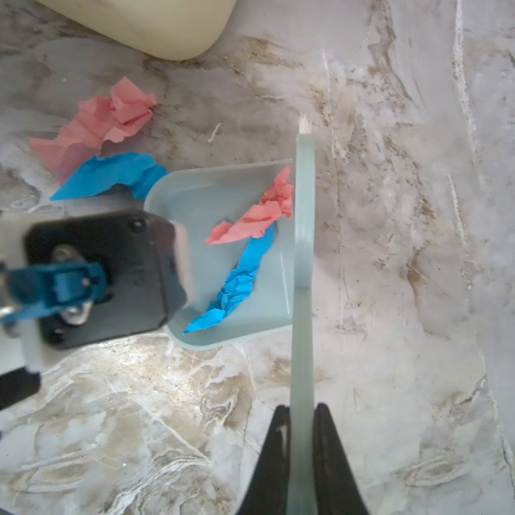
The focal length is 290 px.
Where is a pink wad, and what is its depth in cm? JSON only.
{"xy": [111, 119], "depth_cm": 21.8}
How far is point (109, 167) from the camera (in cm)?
21.3
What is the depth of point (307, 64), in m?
0.251
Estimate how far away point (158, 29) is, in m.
0.186
